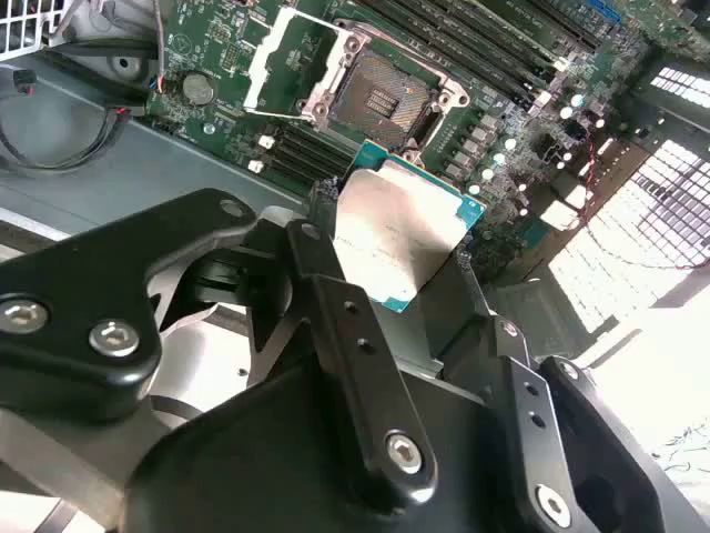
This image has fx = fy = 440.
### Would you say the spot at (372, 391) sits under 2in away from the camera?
no

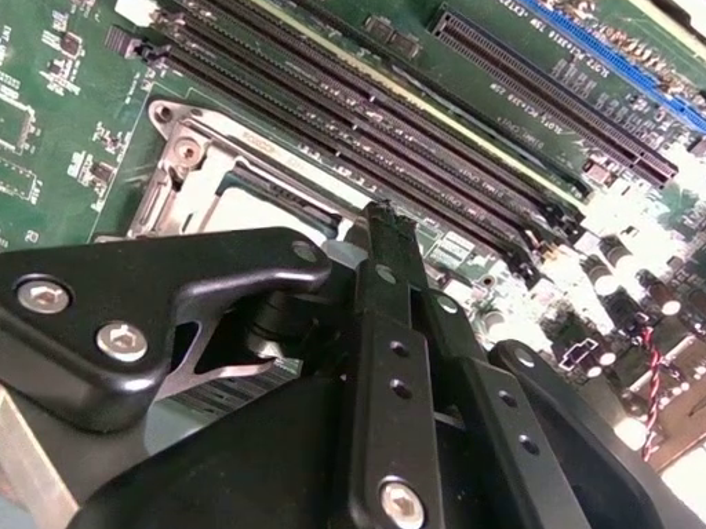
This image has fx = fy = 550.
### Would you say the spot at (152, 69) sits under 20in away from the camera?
yes

